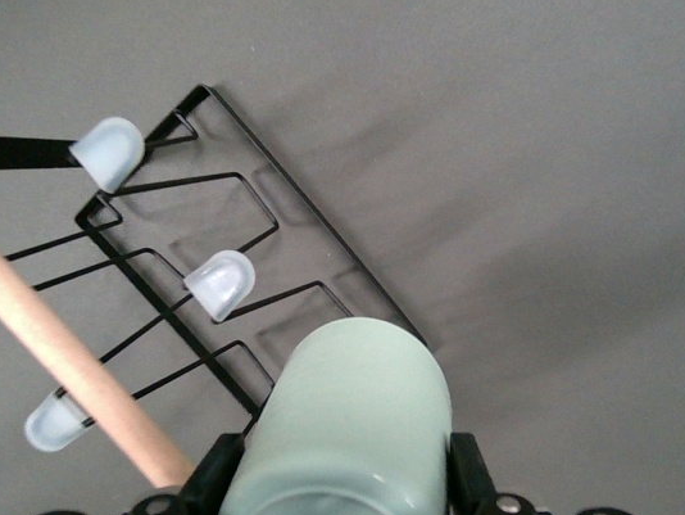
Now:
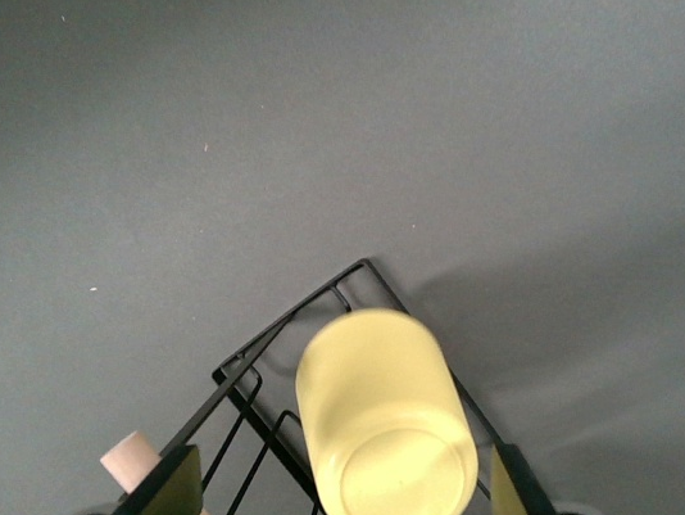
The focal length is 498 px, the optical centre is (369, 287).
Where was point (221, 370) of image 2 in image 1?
[85, 216]
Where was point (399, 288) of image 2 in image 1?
[247, 115]
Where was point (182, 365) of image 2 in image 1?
[49, 218]
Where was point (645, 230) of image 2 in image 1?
[474, 33]
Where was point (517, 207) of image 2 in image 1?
[349, 20]
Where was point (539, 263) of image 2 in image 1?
[377, 78]
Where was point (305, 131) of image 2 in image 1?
out of view
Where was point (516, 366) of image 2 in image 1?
[368, 188]
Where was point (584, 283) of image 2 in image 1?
[422, 94]
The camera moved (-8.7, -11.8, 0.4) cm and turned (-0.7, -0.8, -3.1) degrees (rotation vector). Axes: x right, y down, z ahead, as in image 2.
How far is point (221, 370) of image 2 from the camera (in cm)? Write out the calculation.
Same point in image 1: (85, 216)
Lens distortion: small
Corrected for the turn = (85, 216) rotated by (0.7, 0.8, 3.1) degrees = (98, 195)
Shift in y = 195 − 370 = -175 px
Pixels from centre = 195 − 287 = -92 px
Depth = (focal length × move down − pixels from centre × move ahead) / shift = (498 × (-11.8) − (-92) × 0.4) / (-175) = (-5876.4 − (-36.8)) / (-175) = -5839.6 / (-175) = 33.4 cm
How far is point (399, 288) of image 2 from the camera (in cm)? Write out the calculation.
Same point in image 1: (247, 115)
Lens distortion: small
Corrected for the turn = (247, 115) rotated by (0.7, 0.8, 3.1) degrees = (263, 103)
Shift in y = 103 − 288 = -185 px
Pixels from centre = 103 − 287 = -184 px
Depth = (focal length × move down − pixels from centre × move ahead) / shift = (498 × (-11.8) − (-184) × 0.4) / (-185) = (-5876.4 − (-73.6)) / (-185) = -5802.8 / (-185) = 31.4 cm
